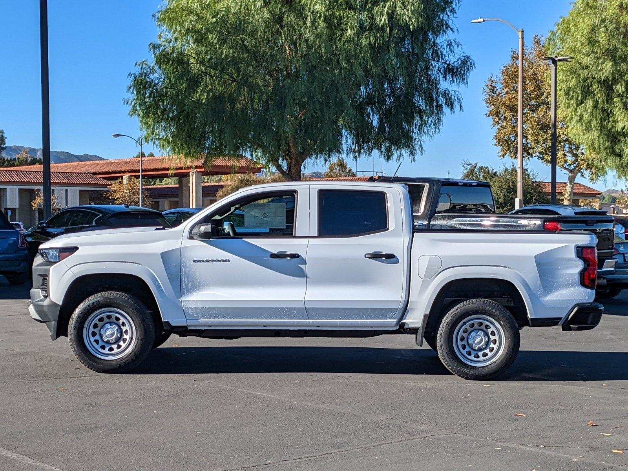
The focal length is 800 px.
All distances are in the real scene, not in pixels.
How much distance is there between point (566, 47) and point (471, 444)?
32.1m

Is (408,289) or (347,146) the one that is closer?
(408,289)

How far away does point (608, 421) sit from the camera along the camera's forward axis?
6375mm

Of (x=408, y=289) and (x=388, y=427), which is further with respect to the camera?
(x=408, y=289)

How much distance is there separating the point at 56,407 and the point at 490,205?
31.6 feet

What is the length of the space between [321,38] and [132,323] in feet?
65.7

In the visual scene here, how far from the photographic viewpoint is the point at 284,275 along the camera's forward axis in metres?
7.95

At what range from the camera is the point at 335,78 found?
87.9 ft

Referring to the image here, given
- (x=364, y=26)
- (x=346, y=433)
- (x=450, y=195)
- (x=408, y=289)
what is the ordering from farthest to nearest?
(x=364, y=26)
(x=450, y=195)
(x=408, y=289)
(x=346, y=433)

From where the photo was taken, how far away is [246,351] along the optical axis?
971 cm

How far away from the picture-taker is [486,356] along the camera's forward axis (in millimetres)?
8055

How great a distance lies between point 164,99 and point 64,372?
848 inches

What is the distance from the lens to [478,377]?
8.02 m

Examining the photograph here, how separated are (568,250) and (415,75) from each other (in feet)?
71.3

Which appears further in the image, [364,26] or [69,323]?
[364,26]

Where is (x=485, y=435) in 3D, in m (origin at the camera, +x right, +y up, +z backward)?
(1.27, -1.49, -5.93)

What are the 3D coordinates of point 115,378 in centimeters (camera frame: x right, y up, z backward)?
(-197, -143, -796)

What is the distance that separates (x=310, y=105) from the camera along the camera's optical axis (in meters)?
26.8

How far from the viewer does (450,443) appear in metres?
5.71

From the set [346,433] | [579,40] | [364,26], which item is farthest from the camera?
[579,40]

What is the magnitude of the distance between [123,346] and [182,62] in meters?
21.3

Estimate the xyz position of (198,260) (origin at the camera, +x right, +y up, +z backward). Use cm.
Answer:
(-117, -25, -803)

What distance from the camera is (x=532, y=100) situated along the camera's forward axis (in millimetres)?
49406
